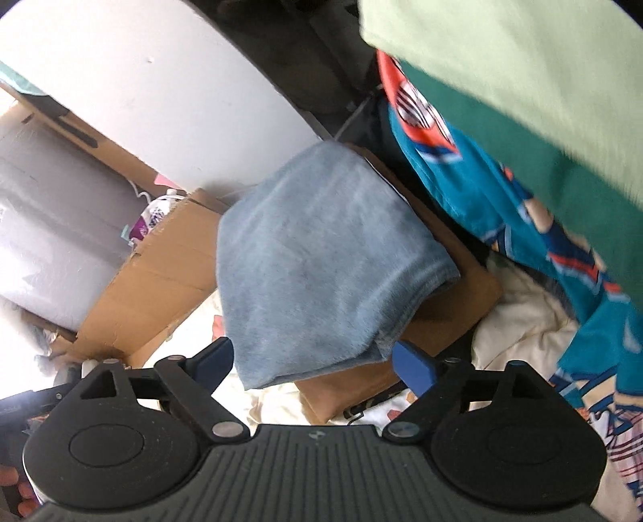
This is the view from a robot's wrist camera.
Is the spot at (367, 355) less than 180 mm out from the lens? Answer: no
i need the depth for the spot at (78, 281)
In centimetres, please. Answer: 58.5 cm
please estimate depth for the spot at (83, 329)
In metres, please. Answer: 0.674 m
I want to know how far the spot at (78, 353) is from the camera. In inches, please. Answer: 29.0 in
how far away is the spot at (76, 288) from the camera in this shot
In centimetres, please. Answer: 59.8 cm
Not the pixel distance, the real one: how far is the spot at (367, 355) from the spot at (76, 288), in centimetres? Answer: 77.5 cm
